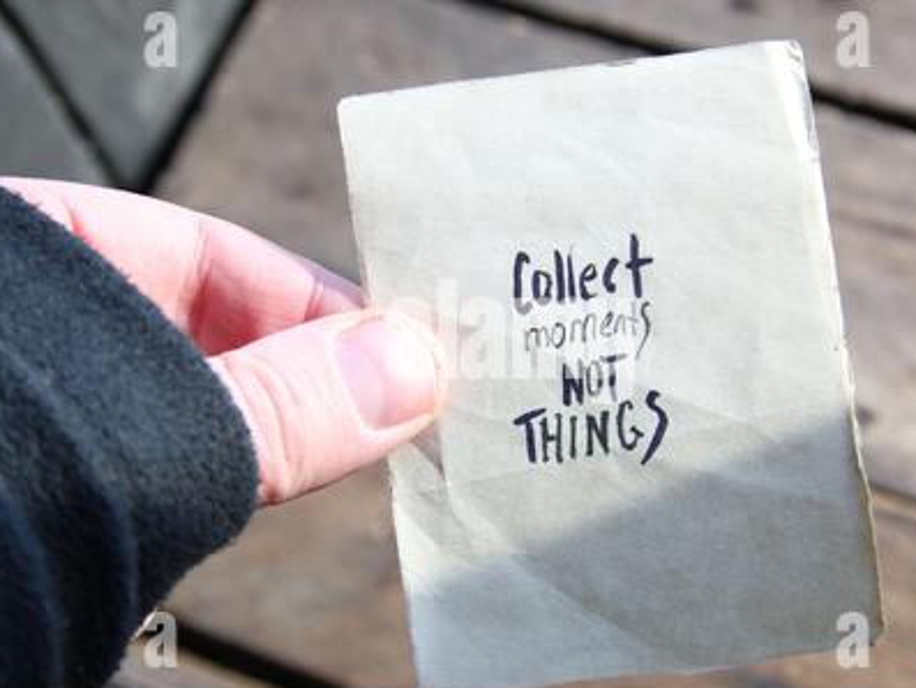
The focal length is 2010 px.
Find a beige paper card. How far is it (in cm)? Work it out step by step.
Pixel: (617, 370)
Endpoints: (575, 70), (663, 670)
Apparent size = sqrt((663 - 575)**2 + (670 - 70)**2) = 606 px
True size ~ 10.6 cm
Depth = focal length * true size / apparent size = 2010 * 10.6 / 606 = 35.2 cm
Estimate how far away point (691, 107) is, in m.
0.349
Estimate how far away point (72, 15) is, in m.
0.512
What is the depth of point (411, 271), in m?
0.348
